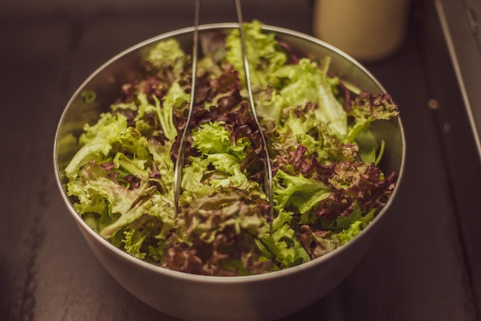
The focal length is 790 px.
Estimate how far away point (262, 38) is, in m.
0.802
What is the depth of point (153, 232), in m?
0.667
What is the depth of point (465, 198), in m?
0.800
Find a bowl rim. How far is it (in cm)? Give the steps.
Position in the image: (222, 278)
Opposite edges: (53, 155), (400, 179)
Span in the image = √((400 - 53)² + (179 - 155)²) = 348 px
True span ≈ 26.5 cm
Depth = focal length × true span / span in the image = 790 × 26.5 / 348 = 60.2 cm
